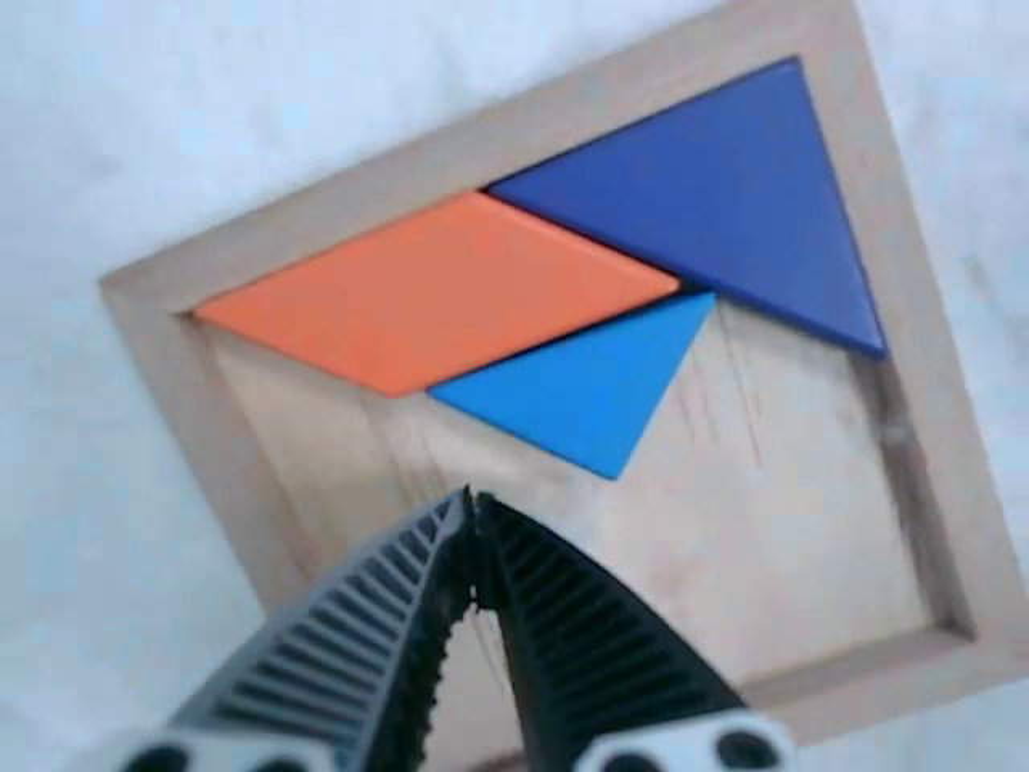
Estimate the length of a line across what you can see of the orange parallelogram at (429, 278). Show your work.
Actual size: about 2.5 cm
Endpoints: (406, 216), (465, 373)
Size in the image = sqrt((465 - 406)^2 + (373 - 216)^2) = 168 px
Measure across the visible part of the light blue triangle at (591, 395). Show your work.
Actual size: about 2.3 cm
Endpoints: (569, 336), (620, 473)
Size in the image = sqrt((620 - 569)^2 + (473 - 336)^2) = 146 px
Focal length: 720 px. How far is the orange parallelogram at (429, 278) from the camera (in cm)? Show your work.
Distance from the camera = focal length * actual size / size in the image = 720 * 2.5 / 168 = 10.7 cm
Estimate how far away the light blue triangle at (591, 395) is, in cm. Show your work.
Distance from the camera = focal length * actual size / size in the image = 720 * 2.3 / 146 = 11.3 cm
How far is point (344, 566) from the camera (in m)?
0.10
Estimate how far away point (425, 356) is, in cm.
11.3
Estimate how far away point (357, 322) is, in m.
0.11
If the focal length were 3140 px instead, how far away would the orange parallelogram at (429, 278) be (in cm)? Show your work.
Distance from the camera = focal length * actual size / size in the image = 3140 * 2.5 / 168 = 46.7 cm
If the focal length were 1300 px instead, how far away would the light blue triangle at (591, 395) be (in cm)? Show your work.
Distance from the camera = focal length * actual size / size in the image = 1300 * 2.3 / 146 = 20.5 cm
